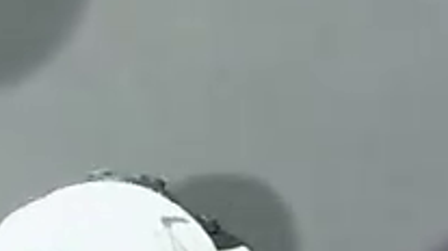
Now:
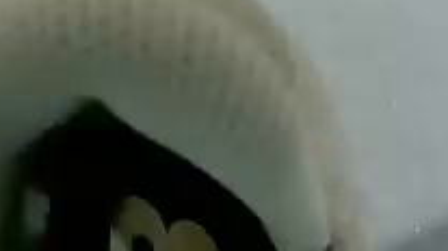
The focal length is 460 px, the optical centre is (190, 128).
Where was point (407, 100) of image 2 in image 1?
[344, 181]
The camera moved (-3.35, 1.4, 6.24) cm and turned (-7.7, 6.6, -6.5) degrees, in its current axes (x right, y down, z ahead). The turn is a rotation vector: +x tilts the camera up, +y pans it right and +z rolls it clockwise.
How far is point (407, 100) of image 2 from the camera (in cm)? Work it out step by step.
Match in image 1: (344, 181)
Lens distortion: too large to triangulate
Estimated depth ~ 15.7 cm
